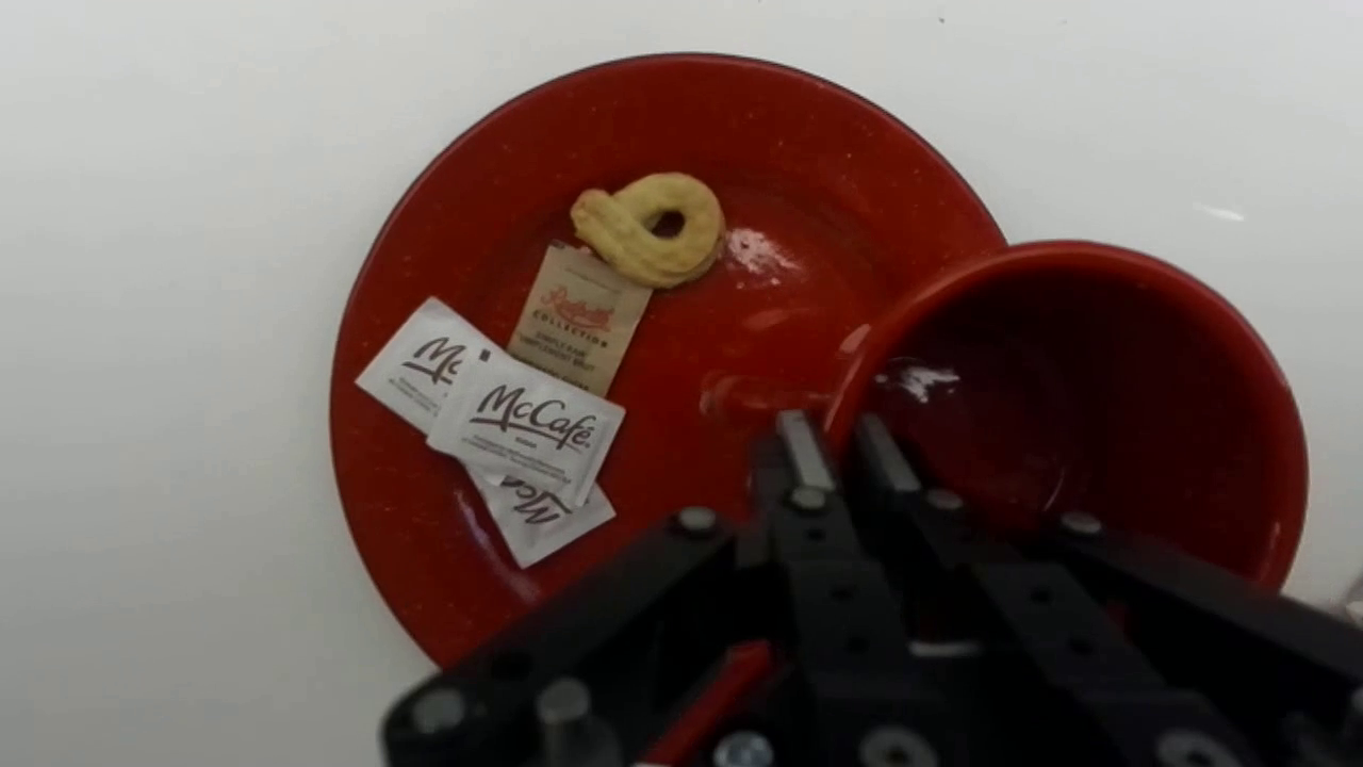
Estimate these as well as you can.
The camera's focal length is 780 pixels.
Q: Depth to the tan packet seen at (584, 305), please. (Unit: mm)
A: 290mm
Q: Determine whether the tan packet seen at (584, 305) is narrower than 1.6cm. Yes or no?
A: no
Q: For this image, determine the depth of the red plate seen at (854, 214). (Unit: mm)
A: 285mm
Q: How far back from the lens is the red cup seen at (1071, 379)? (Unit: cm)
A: 20.5cm
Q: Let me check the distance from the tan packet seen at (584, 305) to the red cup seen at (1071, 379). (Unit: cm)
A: 16.5cm
